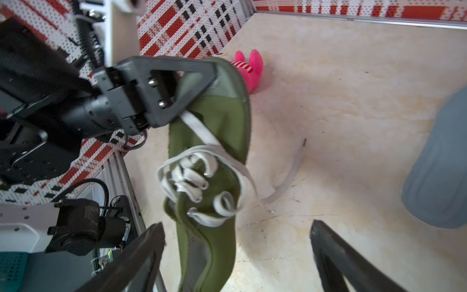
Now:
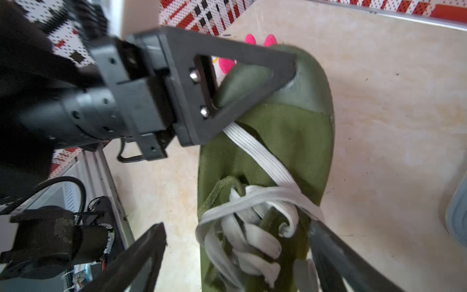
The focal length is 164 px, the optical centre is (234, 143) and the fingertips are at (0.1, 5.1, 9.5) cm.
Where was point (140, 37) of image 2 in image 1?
[120, 63]
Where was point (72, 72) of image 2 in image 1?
[89, 86]
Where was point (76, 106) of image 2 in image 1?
[91, 107]
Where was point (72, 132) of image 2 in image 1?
[90, 125]
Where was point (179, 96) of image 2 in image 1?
[144, 95]
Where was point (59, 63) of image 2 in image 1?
[82, 82]
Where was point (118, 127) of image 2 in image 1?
[114, 119]
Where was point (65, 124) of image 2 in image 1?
[86, 119]
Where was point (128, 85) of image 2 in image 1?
[113, 90]
